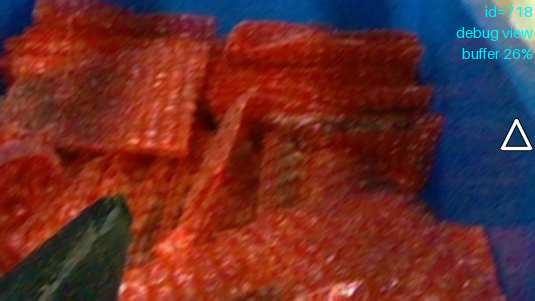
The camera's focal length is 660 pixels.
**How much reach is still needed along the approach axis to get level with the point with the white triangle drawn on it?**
Approximately 14.1 cm.

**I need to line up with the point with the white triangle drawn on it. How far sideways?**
6.5 cm right.

